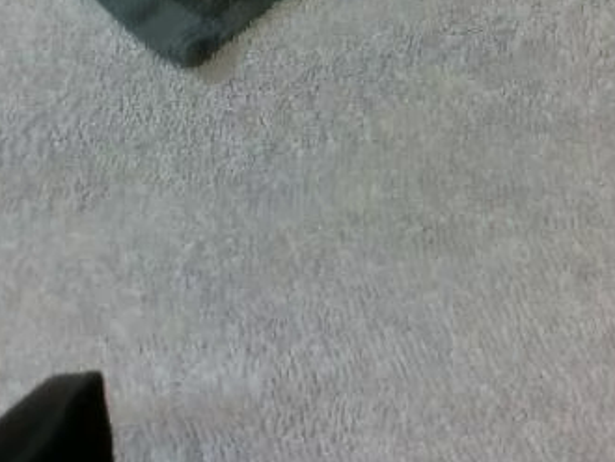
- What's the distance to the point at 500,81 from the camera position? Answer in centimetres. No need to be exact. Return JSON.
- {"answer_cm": 36}
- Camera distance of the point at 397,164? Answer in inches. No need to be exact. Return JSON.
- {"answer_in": 14}
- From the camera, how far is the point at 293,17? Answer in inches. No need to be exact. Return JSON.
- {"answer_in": 15}
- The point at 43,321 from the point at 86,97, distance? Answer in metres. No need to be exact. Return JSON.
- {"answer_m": 0.09}
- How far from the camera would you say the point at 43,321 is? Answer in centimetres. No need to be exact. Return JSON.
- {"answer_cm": 34}
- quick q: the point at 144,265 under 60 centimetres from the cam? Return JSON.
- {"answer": true}
